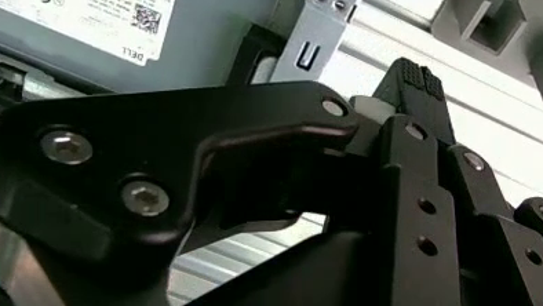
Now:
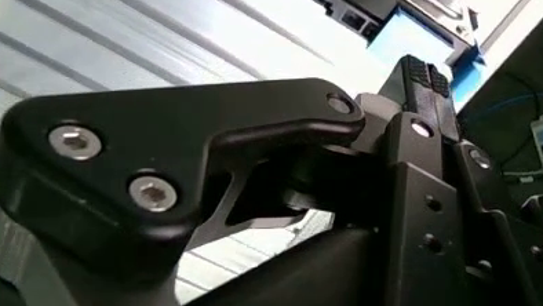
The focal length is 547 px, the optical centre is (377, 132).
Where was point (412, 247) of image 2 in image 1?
on the gripper
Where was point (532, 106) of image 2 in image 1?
out of view
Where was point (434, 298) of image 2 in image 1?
on the gripper
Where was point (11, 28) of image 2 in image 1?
hidden
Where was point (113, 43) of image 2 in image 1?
hidden
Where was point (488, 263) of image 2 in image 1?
on the gripper
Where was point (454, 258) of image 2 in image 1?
on the gripper
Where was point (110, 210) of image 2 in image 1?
on the gripper
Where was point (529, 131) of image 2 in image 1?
out of view
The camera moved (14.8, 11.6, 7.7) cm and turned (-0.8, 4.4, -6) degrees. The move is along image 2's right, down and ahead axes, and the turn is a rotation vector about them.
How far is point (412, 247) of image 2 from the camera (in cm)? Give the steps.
Same point in image 1: it moves with the camera, so can't triangulate
Estimated depth ≈ 8.1 cm
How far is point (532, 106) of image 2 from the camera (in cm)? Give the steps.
Same point in image 1: out of view, so can't triangulate
Estimated depth ≈ 134.9 cm
